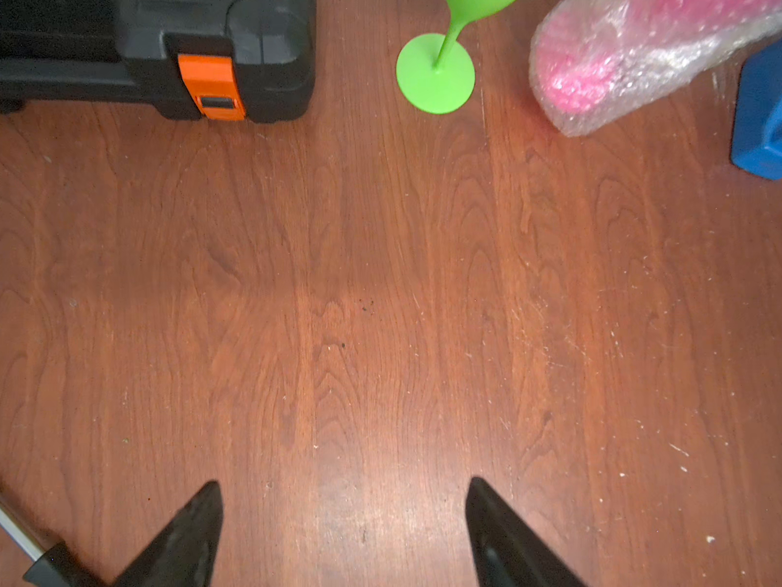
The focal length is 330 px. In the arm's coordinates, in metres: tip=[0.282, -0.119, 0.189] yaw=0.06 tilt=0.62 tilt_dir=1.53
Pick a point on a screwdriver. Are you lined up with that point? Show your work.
Screwdriver: pixel (2, 514)
Spot straight below the gripper: (334, 398)
Gap right in the image ~ -0.235 m
Gap up in the image ~ -0.070 m
Image right, in the arm's axes = (cos(yaw), sin(yaw)) = (cos(0.06), sin(0.06)) = (0.998, 0.060)
Image up, in the arm's axes = (-sin(yaw), cos(yaw)) = (-0.060, 0.998)
Move = gap right * image right + gap up * image up = -0.235 * (0.998, 0.060) + (-0.070) * (-0.060, 0.998) = (-0.230, -0.084) m
Goal = tip + move = (0.282, -0.119) + (-0.230, -0.084) = (0.052, -0.203) m
Distance to move = sqrt((-0.230)**2 + (-0.084)**2) = 0.245 m
Lined up (within 0.02 m)? 0.245 >= 0.02, so no
